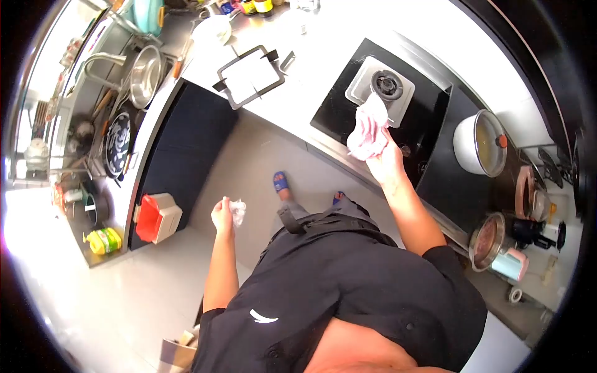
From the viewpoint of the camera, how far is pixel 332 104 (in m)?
0.590

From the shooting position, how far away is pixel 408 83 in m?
0.537

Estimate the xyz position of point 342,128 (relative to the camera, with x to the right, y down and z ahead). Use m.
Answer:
(0.147, -0.149, 0.594)

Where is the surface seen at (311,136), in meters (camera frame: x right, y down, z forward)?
(0.047, -0.123, 0.607)

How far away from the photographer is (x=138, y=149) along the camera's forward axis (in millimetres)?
659

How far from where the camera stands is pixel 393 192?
390 mm

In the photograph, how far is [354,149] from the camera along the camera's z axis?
1.547 ft

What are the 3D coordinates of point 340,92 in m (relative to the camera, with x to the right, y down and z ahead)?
(0.145, -0.274, 0.582)

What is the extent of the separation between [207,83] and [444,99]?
0.962 meters

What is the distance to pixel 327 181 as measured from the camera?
134.6 cm

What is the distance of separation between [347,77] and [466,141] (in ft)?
1.484

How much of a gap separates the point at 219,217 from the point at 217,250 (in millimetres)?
111

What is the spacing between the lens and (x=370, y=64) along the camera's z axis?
0.560 metres

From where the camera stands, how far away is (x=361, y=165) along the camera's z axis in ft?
1.943

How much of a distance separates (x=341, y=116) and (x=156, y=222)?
3.223 ft

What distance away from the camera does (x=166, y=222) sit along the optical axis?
0.795 metres

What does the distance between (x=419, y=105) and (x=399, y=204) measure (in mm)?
482

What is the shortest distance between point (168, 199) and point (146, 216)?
0.162 meters
